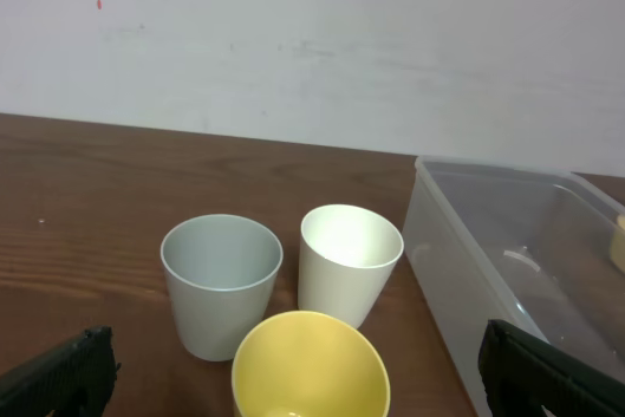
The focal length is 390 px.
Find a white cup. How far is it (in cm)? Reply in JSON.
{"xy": [351, 243], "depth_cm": 32.2}
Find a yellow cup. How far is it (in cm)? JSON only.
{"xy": [308, 372], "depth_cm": 22.6}
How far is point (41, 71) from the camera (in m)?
0.535
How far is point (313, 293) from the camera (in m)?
0.283
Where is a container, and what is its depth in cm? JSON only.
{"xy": [512, 228], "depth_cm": 42.0}
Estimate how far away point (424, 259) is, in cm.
34.2
